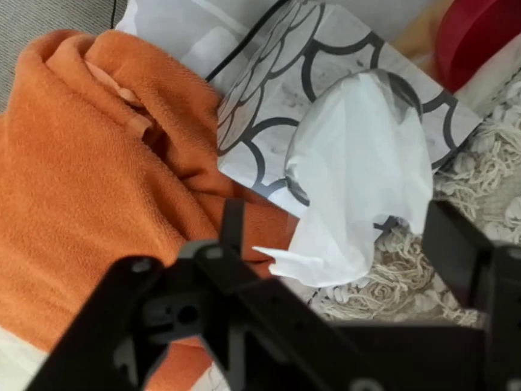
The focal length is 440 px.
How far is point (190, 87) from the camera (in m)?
0.348
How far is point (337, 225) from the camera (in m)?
0.209
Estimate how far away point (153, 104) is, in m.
0.332
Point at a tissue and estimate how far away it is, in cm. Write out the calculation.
Pixel: (357, 153)
Edge pixels: (322, 286), (390, 85)
Apparent size = sqrt((390 - 322)^2 + (286 - 85)^2) = 212 px
Actual size: about 10.8 cm
Depth = focal length * actual size / apparent size = 440 * 10.8 / 212 = 22.4 cm
